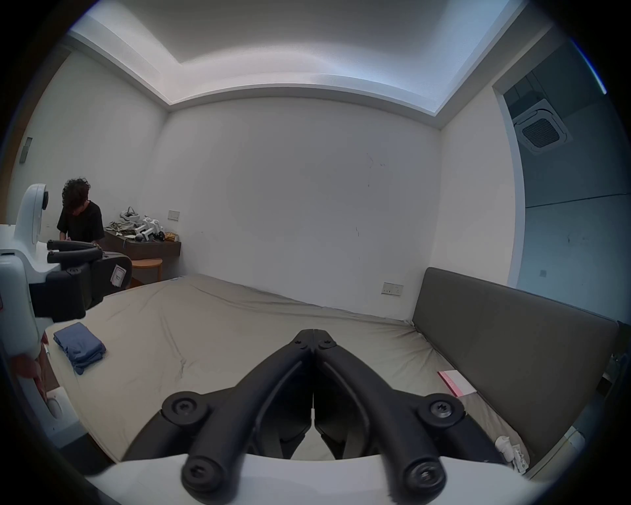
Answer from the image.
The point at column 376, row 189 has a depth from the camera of 1.41m.
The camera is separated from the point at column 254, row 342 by 0.79m.
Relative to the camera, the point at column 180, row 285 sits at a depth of 1.15m.
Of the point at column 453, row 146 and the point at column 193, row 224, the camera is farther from the point at column 193, row 224.
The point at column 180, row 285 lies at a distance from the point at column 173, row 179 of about 1.24m.
